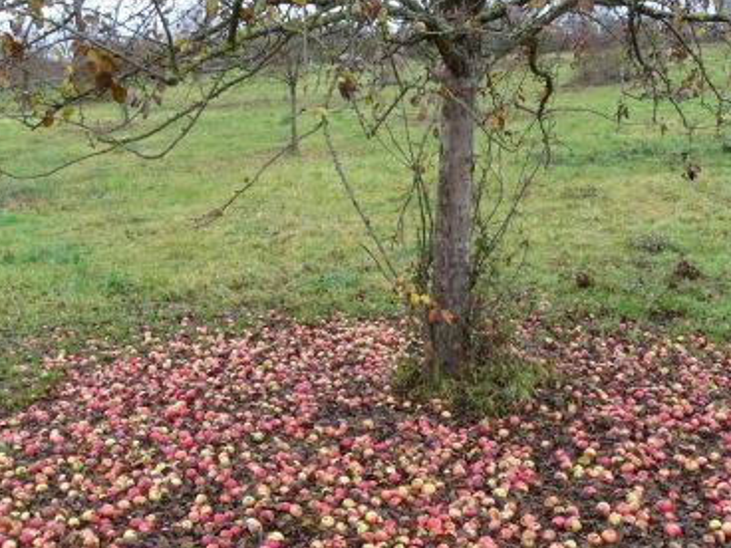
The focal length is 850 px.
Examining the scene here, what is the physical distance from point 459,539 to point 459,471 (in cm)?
65

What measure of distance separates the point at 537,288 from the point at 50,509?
5.45 m

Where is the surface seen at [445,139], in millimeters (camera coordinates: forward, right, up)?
(5817, 537, 886)

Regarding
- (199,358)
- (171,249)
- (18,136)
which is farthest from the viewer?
(18,136)

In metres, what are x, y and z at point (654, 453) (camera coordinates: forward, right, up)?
(5.19, 1.78, -1.11)

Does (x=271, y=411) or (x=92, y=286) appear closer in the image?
(x=271, y=411)

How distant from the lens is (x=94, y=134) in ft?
11.2

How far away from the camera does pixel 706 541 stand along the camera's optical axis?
4.34 meters

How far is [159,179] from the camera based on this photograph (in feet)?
60.1

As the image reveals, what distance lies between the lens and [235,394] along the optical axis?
6307mm

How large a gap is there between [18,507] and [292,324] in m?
3.58

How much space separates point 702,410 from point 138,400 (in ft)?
13.3

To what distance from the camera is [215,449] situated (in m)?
5.47

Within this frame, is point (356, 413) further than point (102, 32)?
Yes

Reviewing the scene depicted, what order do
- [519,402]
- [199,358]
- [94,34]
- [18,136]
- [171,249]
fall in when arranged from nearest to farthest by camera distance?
[94,34], [519,402], [199,358], [171,249], [18,136]

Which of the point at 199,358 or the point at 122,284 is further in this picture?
the point at 122,284

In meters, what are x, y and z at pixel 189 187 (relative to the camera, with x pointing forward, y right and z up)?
(16.83, -3.46, 1.66)

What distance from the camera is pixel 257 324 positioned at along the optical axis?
8081 mm

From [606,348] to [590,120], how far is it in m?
16.5

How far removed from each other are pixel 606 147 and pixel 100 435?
583 inches

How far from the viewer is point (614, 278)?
903 cm

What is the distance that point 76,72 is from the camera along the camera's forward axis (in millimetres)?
2545

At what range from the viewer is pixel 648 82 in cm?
490
